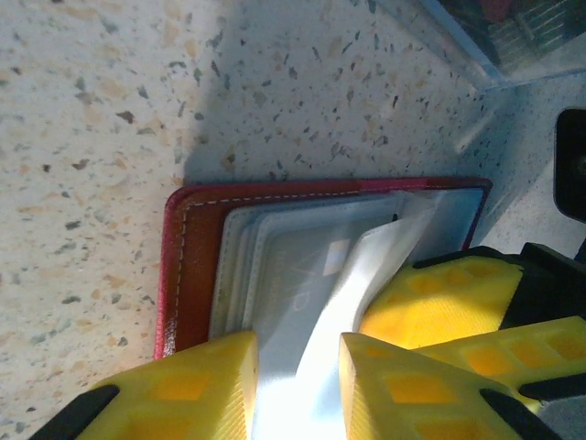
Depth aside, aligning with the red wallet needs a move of 0.021 m left and 0.041 m up.
